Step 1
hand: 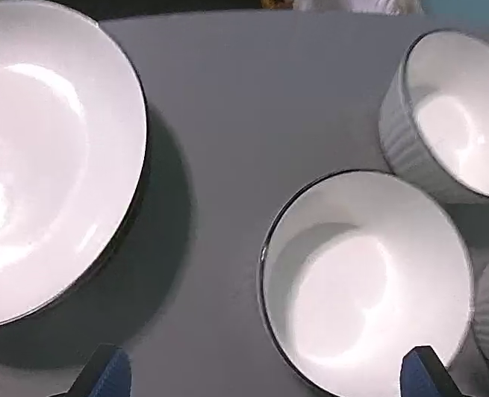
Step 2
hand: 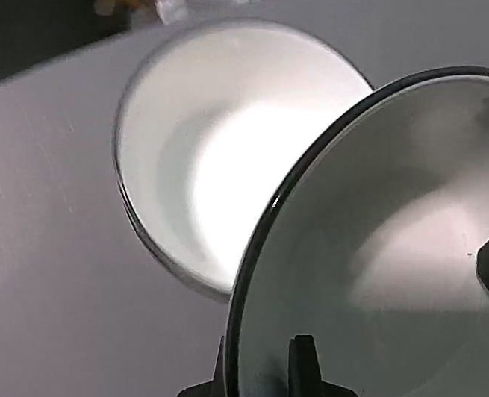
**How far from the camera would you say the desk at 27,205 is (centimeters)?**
22.2cm

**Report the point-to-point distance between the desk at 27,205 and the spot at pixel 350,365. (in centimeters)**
17.8cm

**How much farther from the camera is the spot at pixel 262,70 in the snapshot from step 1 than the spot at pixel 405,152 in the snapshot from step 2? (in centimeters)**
16.4cm

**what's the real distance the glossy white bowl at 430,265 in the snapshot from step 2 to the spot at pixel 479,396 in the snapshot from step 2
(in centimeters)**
4.8cm

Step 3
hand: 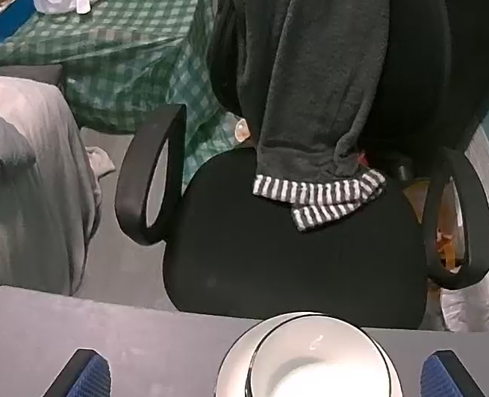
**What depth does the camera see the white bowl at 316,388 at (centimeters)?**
33.1cm

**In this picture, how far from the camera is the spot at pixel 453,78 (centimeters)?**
105.8cm

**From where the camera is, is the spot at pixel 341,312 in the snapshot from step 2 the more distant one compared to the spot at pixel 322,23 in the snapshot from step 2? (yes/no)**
No

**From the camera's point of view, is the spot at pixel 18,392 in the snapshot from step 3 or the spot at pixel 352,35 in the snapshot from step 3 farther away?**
The spot at pixel 352,35 in the snapshot from step 3

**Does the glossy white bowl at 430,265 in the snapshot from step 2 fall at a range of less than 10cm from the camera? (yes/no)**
No

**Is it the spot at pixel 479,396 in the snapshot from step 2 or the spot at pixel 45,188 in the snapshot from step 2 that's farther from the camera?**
The spot at pixel 45,188 in the snapshot from step 2

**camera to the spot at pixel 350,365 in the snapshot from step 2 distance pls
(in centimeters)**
13.8cm

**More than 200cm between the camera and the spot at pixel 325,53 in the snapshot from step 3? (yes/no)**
No

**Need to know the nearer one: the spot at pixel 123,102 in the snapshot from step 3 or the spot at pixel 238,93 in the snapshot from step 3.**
The spot at pixel 238,93 in the snapshot from step 3

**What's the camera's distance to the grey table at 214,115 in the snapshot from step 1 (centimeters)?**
27.3cm

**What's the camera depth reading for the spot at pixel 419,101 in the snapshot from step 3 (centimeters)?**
79.9cm

